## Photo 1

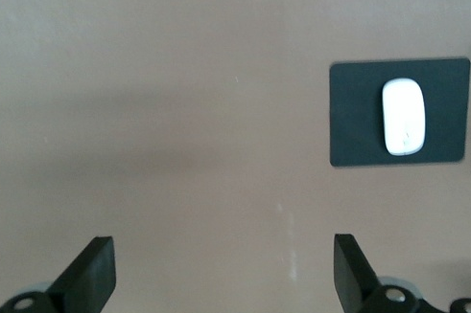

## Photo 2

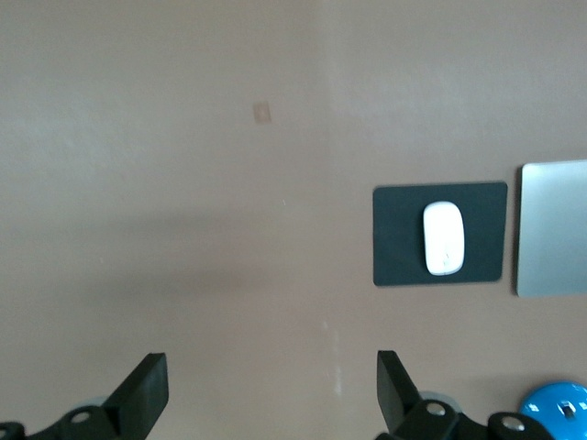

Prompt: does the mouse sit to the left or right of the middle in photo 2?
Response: right

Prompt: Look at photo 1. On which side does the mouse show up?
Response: right

